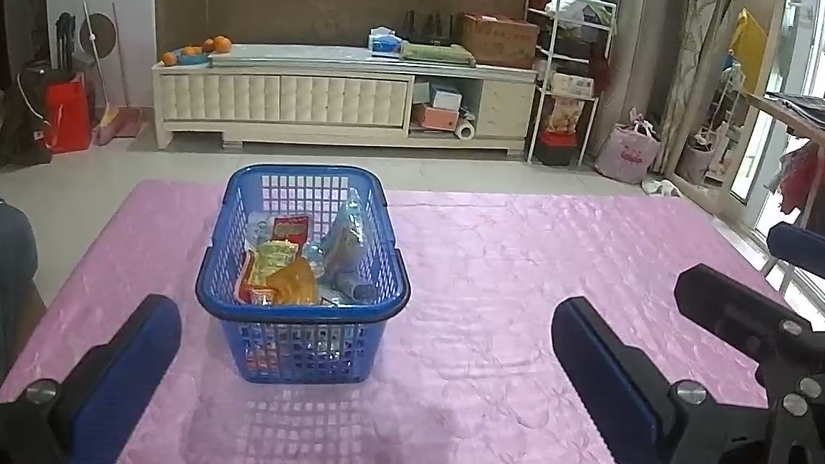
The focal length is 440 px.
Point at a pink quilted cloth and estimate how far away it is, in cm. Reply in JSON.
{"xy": [508, 297], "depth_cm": 50.8}
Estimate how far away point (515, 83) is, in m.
1.772
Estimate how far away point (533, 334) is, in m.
0.450
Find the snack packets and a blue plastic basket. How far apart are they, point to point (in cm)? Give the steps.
Snack packets: pixel (286, 268), depth ≈ 45.6 cm
Blue plastic basket: pixel (304, 319), depth ≈ 30.3 cm
Offset across the image ≈ 4.0 cm
Depth offset = 45.6 − 30.3 = 15.3 cm
Distance = √(offset across the image² + depth offset²) = √(4.0² + 15.3²) = 15.8 cm
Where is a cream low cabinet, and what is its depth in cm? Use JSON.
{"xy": [343, 97], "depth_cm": 173.7}
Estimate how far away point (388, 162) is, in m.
1.765
